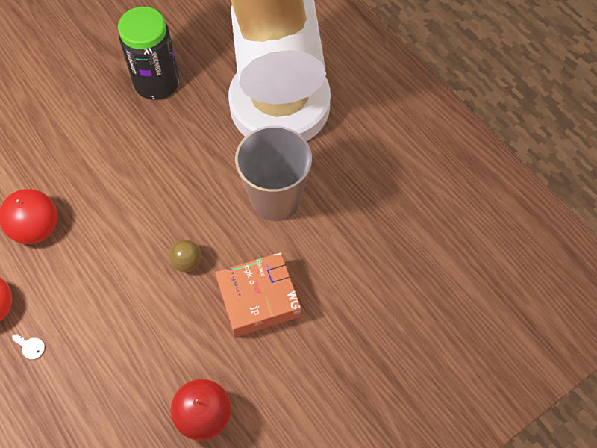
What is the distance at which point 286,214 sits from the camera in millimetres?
1004

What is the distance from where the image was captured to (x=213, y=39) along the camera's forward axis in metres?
1.151

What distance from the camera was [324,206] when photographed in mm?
1029

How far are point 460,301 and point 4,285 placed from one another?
1.798ft

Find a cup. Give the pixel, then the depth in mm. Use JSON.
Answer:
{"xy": [274, 169], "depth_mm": 1027}

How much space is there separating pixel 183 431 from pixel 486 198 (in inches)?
19.04

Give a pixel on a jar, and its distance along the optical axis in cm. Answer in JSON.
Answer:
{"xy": [148, 52], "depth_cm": 100.8}

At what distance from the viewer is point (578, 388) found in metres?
1.803

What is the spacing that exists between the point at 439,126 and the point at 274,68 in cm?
27.5

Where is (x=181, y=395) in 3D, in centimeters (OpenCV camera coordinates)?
(-12.7, 18.7, 86.2)

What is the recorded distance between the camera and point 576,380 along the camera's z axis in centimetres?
92.6

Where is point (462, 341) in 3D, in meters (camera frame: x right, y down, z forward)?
(0.196, 0.141, 0.947)

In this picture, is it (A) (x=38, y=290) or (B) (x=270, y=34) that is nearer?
(B) (x=270, y=34)

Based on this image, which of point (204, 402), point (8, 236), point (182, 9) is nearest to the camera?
point (204, 402)

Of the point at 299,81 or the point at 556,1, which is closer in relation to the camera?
the point at 299,81

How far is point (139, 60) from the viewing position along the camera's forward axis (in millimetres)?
1021

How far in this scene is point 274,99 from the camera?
0.984 metres

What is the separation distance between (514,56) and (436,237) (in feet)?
4.526

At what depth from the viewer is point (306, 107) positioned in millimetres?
1056
